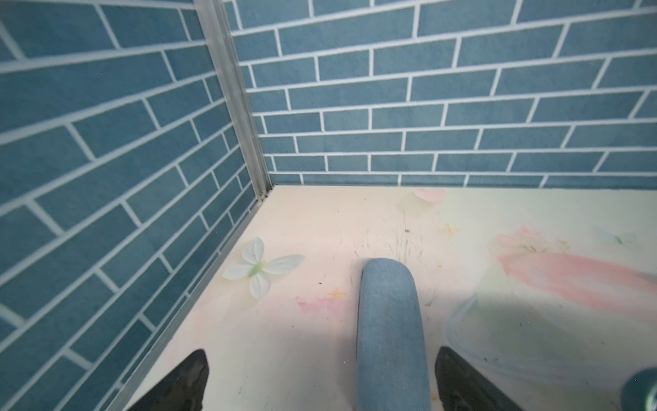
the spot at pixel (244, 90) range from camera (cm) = 44.7
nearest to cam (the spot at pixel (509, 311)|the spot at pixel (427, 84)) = spot at pixel (509, 311)
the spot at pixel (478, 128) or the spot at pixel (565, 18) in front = spot at pixel (565, 18)
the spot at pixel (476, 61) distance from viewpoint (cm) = 34.4
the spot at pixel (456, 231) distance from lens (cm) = 34.3
